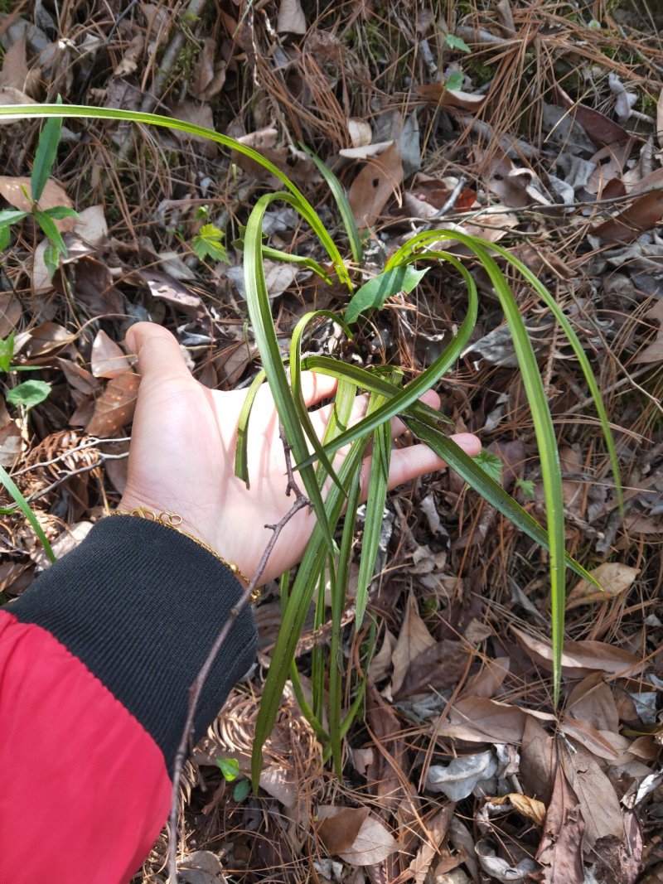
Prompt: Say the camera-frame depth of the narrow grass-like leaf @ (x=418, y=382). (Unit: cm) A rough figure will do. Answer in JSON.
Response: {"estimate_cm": 25}

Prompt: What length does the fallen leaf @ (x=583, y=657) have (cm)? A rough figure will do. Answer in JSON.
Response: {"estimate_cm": 7}

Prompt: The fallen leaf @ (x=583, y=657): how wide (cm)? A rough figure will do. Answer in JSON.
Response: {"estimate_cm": 2}

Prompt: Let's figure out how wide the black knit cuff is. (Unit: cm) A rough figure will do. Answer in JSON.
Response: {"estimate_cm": 9}

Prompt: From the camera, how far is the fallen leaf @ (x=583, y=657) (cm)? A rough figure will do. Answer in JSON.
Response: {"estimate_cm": 35}

